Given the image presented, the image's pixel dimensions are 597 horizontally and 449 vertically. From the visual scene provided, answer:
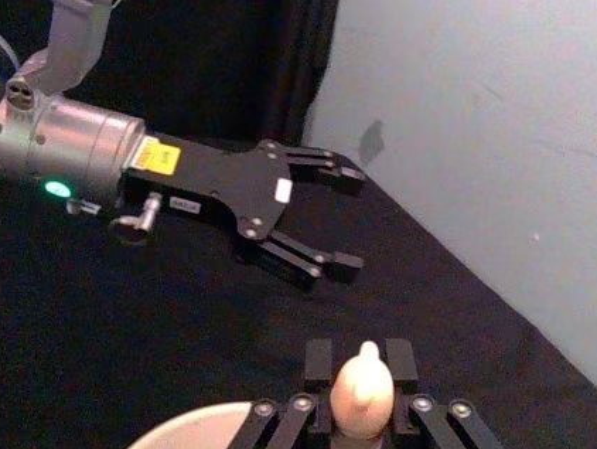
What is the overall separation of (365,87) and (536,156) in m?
0.36

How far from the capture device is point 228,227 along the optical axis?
1.097 ft

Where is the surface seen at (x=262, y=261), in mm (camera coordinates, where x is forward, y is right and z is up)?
(328, -21, -21)

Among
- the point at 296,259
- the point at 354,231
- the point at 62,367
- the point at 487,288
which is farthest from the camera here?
the point at 354,231

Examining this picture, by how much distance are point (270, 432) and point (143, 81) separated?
87.8 centimetres

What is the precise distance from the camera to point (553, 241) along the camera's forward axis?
50.5 cm

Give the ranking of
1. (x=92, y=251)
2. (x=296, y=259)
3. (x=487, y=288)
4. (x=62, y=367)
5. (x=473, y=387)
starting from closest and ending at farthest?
(x=296, y=259)
(x=62, y=367)
(x=473, y=387)
(x=92, y=251)
(x=487, y=288)

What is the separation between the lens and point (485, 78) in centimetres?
58.6

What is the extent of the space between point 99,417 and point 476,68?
49.7 centimetres

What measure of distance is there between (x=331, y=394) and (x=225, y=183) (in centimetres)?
21.2

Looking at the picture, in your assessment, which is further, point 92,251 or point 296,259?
point 92,251

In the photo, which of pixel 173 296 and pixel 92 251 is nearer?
pixel 173 296

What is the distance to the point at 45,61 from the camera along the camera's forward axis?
287mm

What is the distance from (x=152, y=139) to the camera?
347 millimetres

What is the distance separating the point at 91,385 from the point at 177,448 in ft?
0.41

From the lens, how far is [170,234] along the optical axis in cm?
54.8

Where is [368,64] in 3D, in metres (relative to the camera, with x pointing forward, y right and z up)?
(0.819, 0.105, 0.241)

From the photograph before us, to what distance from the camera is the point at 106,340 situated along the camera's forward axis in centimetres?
39.7

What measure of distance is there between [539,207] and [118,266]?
387 mm

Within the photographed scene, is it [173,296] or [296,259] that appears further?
[173,296]

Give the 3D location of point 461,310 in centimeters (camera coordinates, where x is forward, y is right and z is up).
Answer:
(52.1, 15.3, -8.0)

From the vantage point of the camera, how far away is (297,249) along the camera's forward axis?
1.060ft

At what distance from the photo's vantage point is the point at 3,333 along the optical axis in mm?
383
